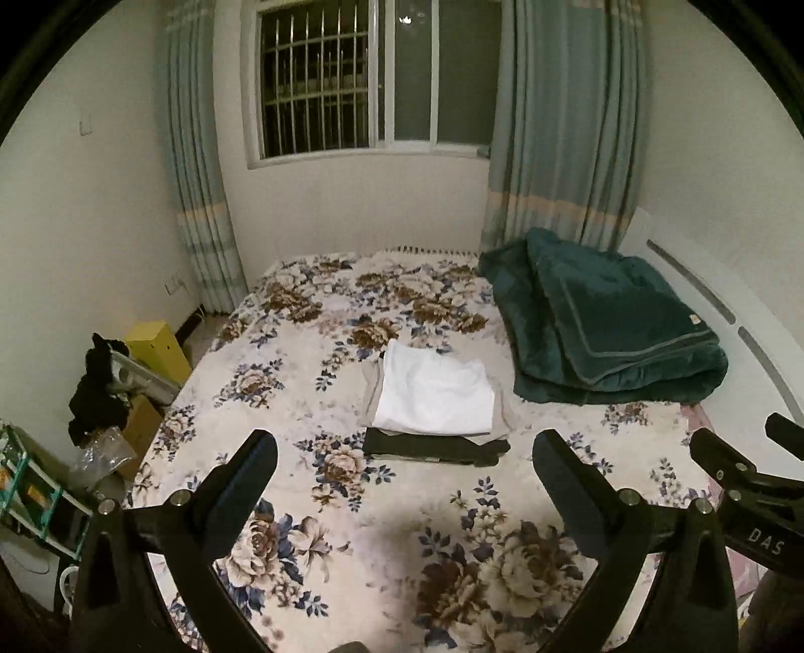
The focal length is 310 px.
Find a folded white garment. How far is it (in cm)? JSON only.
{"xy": [435, 397], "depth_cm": 59.2}
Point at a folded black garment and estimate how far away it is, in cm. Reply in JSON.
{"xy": [435, 447], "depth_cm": 60.3}
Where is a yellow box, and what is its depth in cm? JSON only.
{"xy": [159, 347], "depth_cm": 122.1}
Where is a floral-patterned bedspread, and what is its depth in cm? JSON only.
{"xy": [322, 508], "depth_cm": 57.5}
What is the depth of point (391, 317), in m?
1.083
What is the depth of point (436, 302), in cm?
115.3
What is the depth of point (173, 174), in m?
1.276
